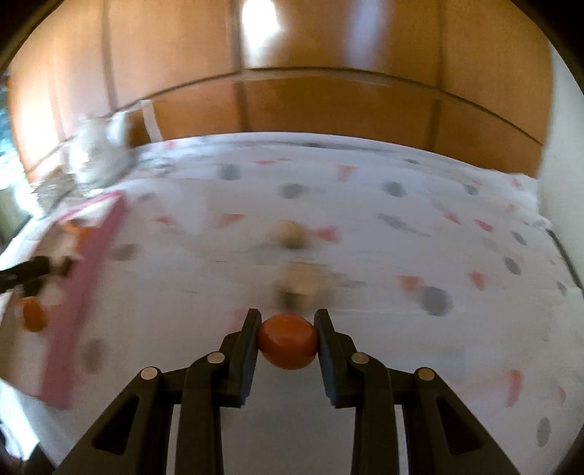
Tell me how far into the scene pixel (x=289, y=145) sits, measured from the camera. In inches, please.
15.2 inches.

Distance of pixel (x=339, y=72) from the lens (inches)?
11.8 inches.

distance camera pixel (x=411, y=333)
In inches, please.
5.4 inches.

i need the depth for pixel (x=254, y=260)
In inches, please.
7.7 inches.

Estimate the true distance between pixel (x=233, y=249) and pixel (x=273, y=117). In inches, please.
12.6 inches.

